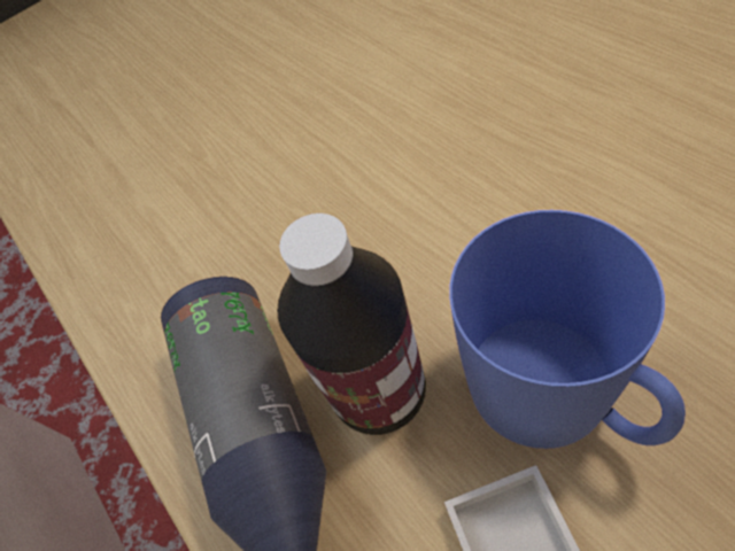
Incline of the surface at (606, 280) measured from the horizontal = 88 deg
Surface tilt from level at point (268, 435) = 28 deg
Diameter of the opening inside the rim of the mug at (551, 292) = 0.096 metres
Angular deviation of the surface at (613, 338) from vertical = 4 deg
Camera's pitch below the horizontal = 55 deg
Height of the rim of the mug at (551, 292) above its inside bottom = 0.110 metres
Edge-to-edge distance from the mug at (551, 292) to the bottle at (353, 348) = 0.023 metres
